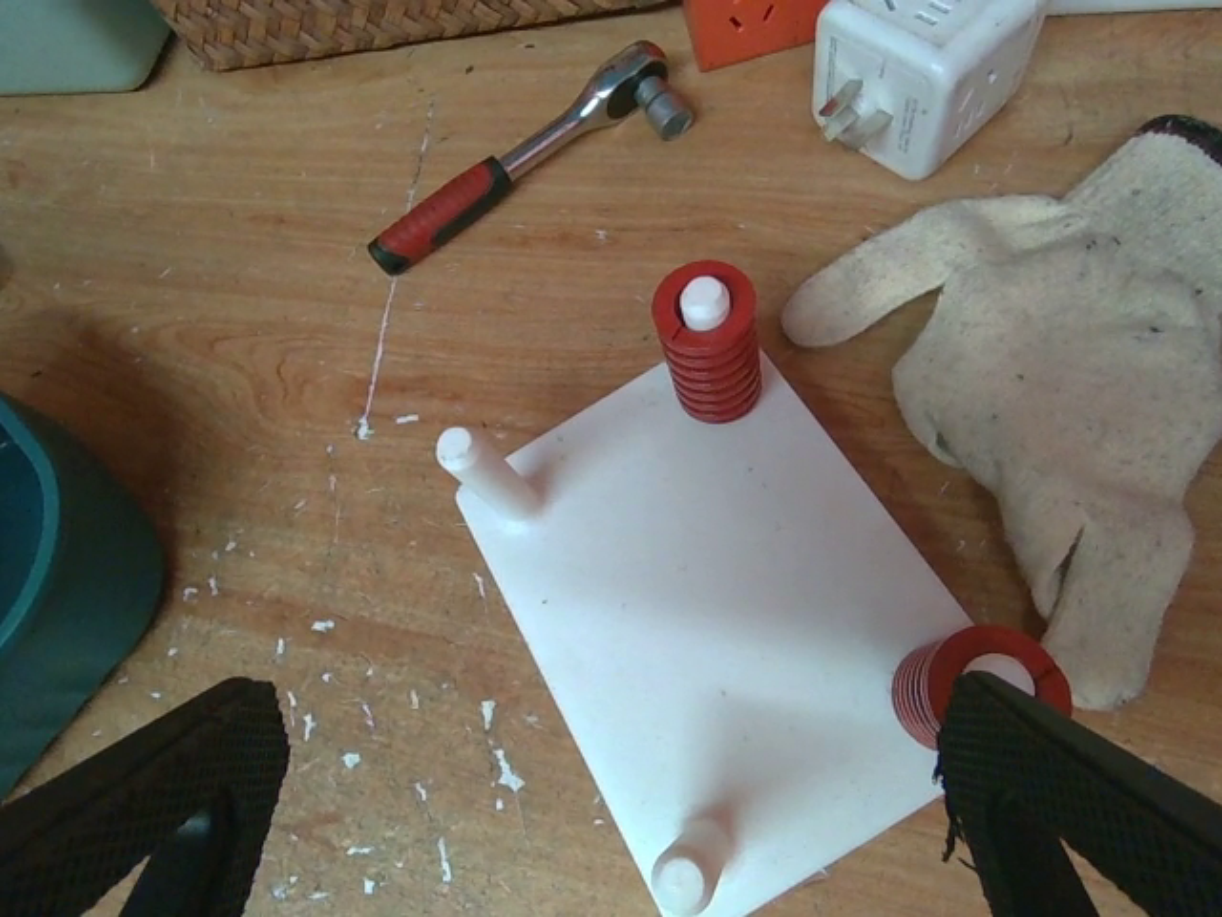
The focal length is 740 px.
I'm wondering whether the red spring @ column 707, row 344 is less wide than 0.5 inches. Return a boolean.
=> false
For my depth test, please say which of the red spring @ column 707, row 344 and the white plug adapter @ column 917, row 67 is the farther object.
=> white plug adapter
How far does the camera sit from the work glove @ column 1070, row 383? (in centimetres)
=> 22.2
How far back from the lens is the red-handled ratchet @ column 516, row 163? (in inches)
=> 12.4
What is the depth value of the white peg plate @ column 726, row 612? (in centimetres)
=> 23.1
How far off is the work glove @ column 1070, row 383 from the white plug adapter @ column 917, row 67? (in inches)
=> 4.5
